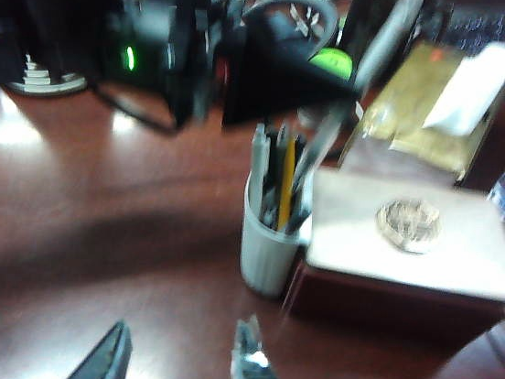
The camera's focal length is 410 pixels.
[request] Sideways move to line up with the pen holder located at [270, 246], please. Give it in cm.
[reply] Approximately 4.5 cm to the right.
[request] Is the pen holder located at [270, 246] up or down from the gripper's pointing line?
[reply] It's down in the gripper's frame.
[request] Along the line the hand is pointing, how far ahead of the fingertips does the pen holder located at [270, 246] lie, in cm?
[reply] 17.6 cm from the fingertips.
